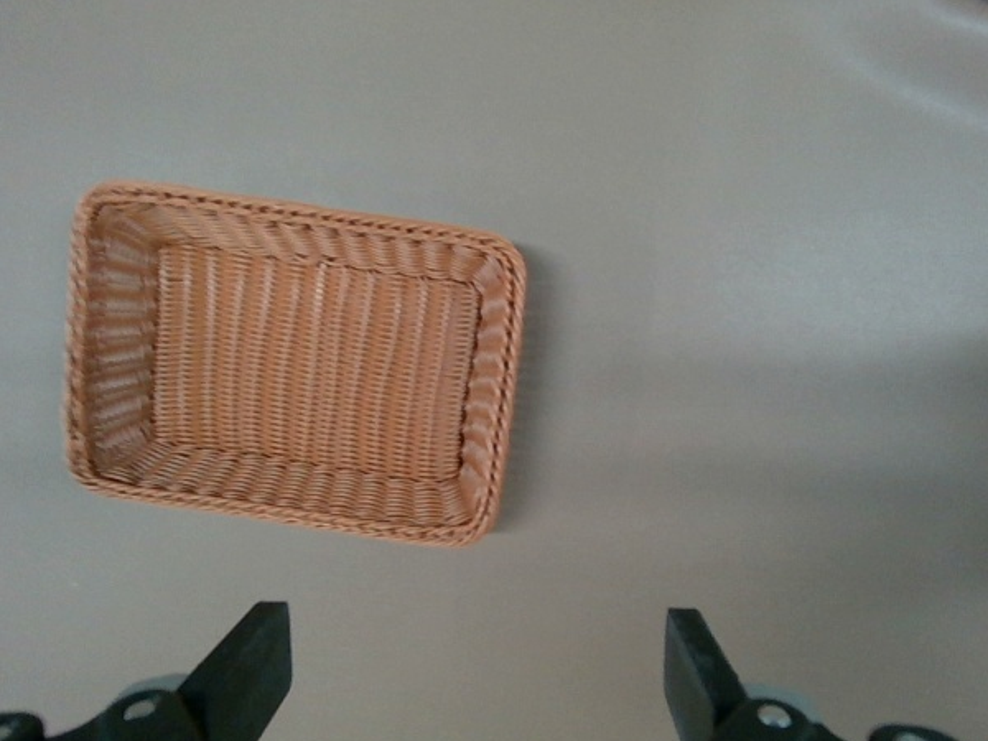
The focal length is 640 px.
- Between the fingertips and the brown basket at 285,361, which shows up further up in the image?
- the brown basket at 285,361
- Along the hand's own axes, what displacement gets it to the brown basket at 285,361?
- left 7.5 in, up 2.4 in, forward 15.3 in
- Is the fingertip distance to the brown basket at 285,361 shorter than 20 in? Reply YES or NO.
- YES
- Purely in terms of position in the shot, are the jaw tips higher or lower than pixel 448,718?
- higher
